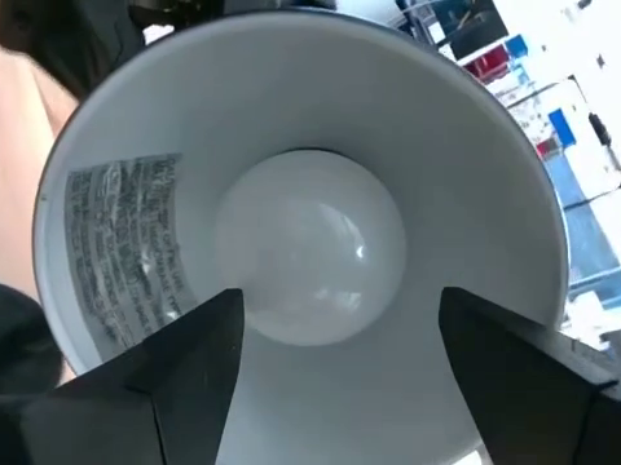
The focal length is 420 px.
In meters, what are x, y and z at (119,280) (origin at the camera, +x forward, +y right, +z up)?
(0.119, -0.055, -0.014)

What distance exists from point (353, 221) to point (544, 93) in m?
3.627

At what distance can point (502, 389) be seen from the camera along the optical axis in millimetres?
79

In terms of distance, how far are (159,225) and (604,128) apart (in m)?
3.696

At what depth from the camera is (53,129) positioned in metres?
0.432

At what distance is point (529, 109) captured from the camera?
10.482 feet

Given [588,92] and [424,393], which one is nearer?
[424,393]

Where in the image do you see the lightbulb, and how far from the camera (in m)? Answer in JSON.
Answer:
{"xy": [309, 248], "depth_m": 0.137}

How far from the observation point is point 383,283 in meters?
0.140

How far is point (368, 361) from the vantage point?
13.9 cm

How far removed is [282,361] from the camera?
0.464 ft

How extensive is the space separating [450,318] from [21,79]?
19.57 inches

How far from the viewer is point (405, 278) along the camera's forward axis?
141 millimetres

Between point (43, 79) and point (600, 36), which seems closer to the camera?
point (43, 79)

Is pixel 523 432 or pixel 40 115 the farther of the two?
pixel 40 115

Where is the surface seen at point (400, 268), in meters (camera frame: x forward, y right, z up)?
(0.141, 0.030, -0.012)

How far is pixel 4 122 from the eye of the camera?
0.392 m

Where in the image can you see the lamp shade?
[472, 208]

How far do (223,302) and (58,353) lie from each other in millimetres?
333
